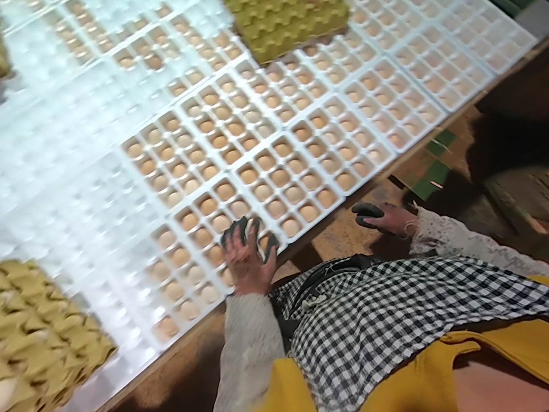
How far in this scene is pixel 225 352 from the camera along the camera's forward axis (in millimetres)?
375

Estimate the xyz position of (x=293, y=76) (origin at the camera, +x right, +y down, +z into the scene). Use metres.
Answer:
(0.053, -0.360, 0.666)

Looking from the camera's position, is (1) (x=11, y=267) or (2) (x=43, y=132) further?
(2) (x=43, y=132)

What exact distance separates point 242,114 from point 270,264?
42.0cm

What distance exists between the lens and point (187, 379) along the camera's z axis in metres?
1.311

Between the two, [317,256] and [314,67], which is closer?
[314,67]

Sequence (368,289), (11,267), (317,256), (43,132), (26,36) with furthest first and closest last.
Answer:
1. (317,256)
2. (26,36)
3. (43,132)
4. (11,267)
5. (368,289)

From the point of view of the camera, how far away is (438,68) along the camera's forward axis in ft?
2.329

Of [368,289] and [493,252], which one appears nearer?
[368,289]

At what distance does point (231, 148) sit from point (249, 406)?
523 millimetres

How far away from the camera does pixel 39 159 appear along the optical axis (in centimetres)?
63.6

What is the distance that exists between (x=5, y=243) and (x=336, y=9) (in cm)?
107.7

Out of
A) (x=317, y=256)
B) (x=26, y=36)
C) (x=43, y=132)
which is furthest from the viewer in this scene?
(x=317, y=256)

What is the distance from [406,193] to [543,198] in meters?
0.681

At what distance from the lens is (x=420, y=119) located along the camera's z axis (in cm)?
66.7

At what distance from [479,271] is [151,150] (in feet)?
2.227

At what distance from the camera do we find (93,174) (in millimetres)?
622

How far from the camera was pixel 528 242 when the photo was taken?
1147 millimetres

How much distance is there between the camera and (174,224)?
57.5cm

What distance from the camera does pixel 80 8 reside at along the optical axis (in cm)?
73.2

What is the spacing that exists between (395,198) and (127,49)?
61.45 inches

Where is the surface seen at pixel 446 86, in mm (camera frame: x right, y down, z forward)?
(513, -355, 711)

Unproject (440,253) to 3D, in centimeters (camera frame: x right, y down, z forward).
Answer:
(30.3, 8.7, 43.6)
